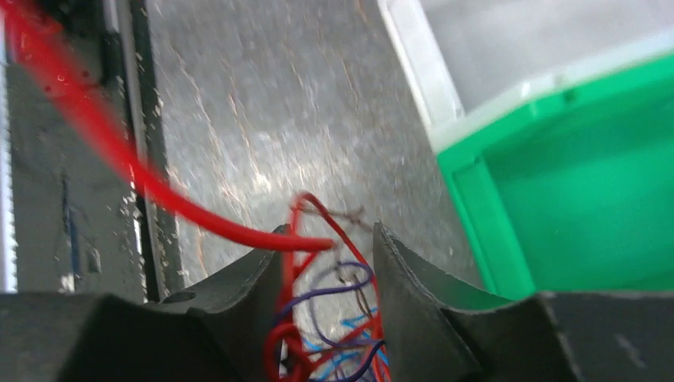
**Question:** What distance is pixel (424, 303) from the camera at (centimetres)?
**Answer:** 6.6 centimetres

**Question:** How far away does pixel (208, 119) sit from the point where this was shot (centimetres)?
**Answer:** 27.8 centimetres

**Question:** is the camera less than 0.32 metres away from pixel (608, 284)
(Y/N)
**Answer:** Y

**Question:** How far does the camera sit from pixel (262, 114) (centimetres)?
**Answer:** 27.0 centimetres

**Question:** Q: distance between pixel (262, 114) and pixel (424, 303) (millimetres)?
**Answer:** 232 millimetres

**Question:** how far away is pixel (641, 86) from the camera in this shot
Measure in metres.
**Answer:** 0.152 metres

